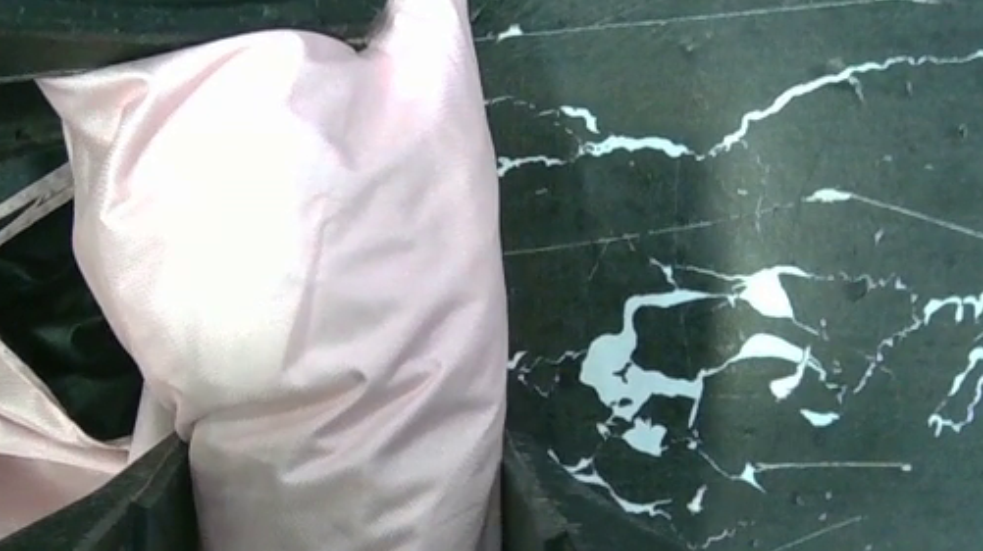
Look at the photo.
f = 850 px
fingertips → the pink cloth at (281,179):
0.058m.
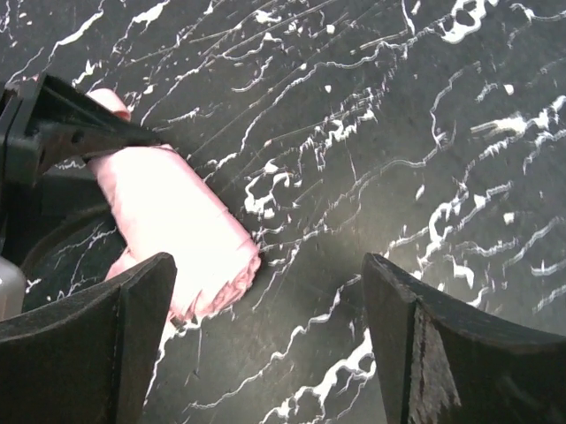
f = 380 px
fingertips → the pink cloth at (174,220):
0.109m.
